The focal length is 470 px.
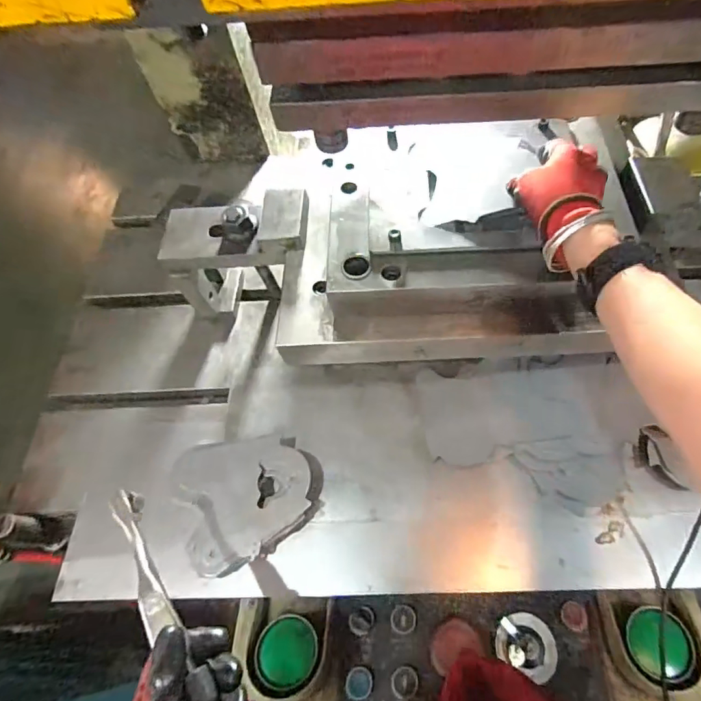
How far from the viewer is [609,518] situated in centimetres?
50.8

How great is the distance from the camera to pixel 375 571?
52.3 cm

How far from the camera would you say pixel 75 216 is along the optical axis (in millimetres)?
2304

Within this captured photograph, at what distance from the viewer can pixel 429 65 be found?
0.257 m

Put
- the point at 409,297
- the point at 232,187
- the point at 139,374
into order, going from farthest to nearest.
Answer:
the point at 232,187
the point at 139,374
the point at 409,297

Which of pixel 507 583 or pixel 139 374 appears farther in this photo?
pixel 139 374

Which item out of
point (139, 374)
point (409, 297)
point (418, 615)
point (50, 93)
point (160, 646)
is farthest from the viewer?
point (50, 93)

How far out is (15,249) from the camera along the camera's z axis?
2.249 metres

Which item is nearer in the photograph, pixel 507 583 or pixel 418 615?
pixel 507 583

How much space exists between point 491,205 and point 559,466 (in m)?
0.298

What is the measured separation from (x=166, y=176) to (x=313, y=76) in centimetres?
66.8

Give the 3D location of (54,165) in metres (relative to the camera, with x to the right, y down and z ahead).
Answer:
(-1.370, -0.874, 2.320)

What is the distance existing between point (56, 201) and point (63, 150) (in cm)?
24.6

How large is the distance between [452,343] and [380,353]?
8.2 centimetres

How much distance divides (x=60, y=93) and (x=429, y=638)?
279.9cm

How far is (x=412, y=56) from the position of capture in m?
0.252

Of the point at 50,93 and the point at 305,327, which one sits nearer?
the point at 305,327

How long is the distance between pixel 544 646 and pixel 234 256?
1.879 ft

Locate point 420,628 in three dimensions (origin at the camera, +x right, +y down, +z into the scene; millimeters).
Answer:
(84, 320, 548)

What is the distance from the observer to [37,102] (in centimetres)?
230.7

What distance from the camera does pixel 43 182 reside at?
2297 millimetres

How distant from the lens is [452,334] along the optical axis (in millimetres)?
504

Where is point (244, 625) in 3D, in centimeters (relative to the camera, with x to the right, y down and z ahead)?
(-12.2, 32.7, 58.9)
